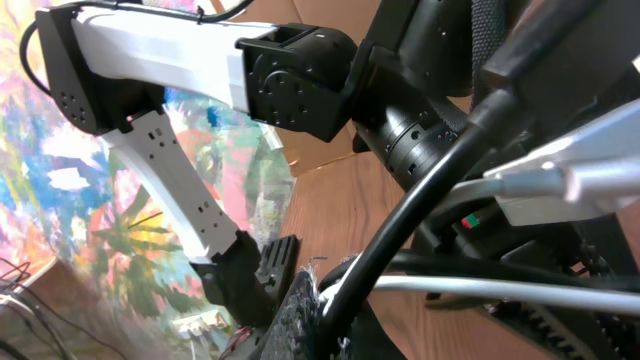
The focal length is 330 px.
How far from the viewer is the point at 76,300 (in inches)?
55.26

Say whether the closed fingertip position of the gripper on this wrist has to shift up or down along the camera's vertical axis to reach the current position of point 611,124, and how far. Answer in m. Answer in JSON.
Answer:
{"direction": "up", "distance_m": 0.050}

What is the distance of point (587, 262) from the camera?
5.70 inches

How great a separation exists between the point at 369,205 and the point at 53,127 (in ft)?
3.539

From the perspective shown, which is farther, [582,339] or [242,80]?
[242,80]

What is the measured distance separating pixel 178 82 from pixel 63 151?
113.7 centimetres

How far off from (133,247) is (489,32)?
1402 mm

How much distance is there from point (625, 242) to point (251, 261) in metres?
0.399

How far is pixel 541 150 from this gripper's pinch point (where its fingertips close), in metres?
0.084

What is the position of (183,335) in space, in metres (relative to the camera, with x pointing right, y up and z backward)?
(-0.594, -0.702, -1.436)

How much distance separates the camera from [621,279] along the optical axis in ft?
0.455

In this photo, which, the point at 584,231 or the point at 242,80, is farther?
the point at 242,80

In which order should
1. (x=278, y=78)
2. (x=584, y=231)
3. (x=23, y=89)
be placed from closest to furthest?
1. (x=584, y=231)
2. (x=278, y=78)
3. (x=23, y=89)

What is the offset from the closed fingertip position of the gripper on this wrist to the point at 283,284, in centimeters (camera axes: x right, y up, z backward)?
(-5.8, -15.0, -47.0)

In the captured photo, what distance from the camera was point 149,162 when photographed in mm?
354

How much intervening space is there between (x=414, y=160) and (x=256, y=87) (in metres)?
0.115

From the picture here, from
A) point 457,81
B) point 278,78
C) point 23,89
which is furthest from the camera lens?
point 23,89

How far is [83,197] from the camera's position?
1.177m

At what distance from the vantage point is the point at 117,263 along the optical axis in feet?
4.261

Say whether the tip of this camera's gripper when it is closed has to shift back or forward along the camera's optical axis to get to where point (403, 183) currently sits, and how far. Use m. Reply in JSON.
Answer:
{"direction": "forward", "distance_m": 0.104}

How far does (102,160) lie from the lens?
1103mm

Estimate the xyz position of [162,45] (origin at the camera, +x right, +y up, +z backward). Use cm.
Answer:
(-11.8, 10.1, -24.6)

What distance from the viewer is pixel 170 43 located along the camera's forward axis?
24.2cm

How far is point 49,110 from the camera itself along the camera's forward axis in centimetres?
104.2

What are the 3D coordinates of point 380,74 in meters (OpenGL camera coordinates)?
(0.039, 0.063, -0.198)

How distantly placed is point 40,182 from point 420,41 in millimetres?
1451

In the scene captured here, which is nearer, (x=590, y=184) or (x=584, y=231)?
(x=590, y=184)
